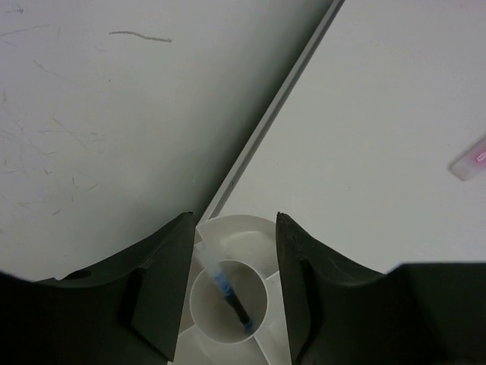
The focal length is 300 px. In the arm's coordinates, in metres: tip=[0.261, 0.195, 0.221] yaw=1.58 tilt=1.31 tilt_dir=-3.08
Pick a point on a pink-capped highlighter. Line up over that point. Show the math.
Pink-capped highlighter: pixel (471, 163)
Spot straight below the gripper: (275, 275)
Gap right in the image: about 0.229 m
Gap up in the image: about 0.111 m
Image right, in the arm's axes = (cos(yaw), sin(yaw)) = (cos(1.58), sin(1.58)) = (-0.009, 1.000)
Image up, in the arm's axes = (-sin(yaw), cos(yaw)) = (-1.000, -0.009)
Move = gap right * image right + gap up * image up = 0.229 * (-0.009, 1.000) + 0.111 * (-1.000, -0.009) = (-0.113, 0.228) m
New position = tip + move = (0.261, 0.195) + (-0.113, 0.228) = (0.148, 0.423) m
Length of the move = sqrt((-0.113)^2 + 0.228^2) = 0.254 m
Lined up before moving (within 0.02 m)? 0.254 >= 0.02, so no
